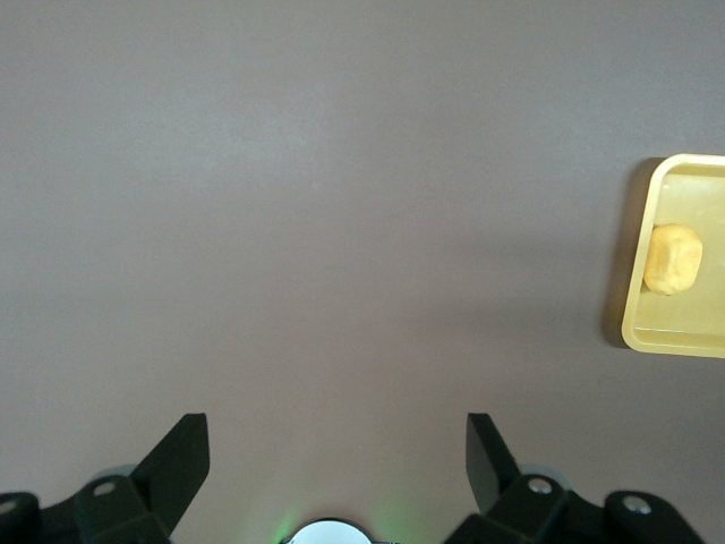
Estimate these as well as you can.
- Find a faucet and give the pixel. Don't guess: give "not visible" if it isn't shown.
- not visible
- Find the potato and give the pixel. Don't guess: give "not visible" if it isn't shown.
- (674, 260)
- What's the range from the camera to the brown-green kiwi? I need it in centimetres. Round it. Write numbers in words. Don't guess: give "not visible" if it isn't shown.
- not visible
